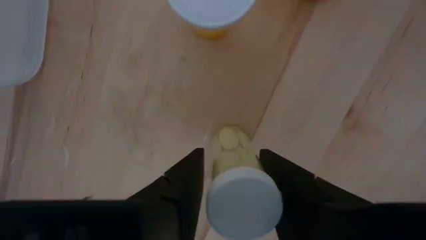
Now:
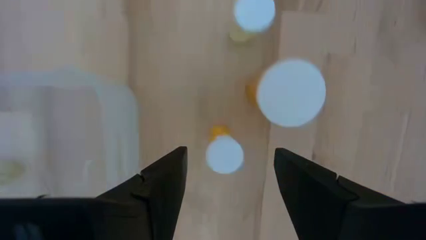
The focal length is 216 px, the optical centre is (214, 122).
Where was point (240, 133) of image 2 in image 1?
[245, 26]
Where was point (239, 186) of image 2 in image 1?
[212, 121]
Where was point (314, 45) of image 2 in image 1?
out of view
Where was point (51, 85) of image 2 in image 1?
out of view
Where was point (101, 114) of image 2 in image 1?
out of view
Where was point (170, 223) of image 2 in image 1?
on the gripper
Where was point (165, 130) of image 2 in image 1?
out of view
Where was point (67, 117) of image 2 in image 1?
out of view
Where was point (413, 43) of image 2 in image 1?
out of view
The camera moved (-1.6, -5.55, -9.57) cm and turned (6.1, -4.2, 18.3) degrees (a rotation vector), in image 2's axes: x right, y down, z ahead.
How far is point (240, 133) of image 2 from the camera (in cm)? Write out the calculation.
In image 1: (245, 26)
Lens distortion: small
With the camera's turn undone = (245, 26) rotated by (-6.1, 4.2, -18.3) degrees = (232, 44)
Parallax in y = 44 - 133 = -89 px
Pixels from centre = 44 - 122 = -78 px
Depth = (focal length × move down - pixels from centre × move ahead) / parallax = (216 × (-5.55) - (-78) × (-9.57)) / (-89) = (-1198.8 - 746.46) / (-89) = -1945.26 / (-89) = 21.9 cm
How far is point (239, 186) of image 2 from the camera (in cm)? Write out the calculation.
In image 1: (212, 121)
Lens distortion: small
With the camera's turn undone = (212, 121) rotated by (-6.1, 4.2, -18.3) degrees = (231, 142)
Parallax in y = 142 - 186 = -44 px
Pixels from centre = 142 - 122 = 20 px
Depth = (focal length × move down - pixels from centre × move ahead) / parallax = (216 × (-5.55) - 20 × (-9.57)) / (-44) = (-1198.8 - (-191.4)) / (-44) = -1007.4 / (-44) = 22.9 cm
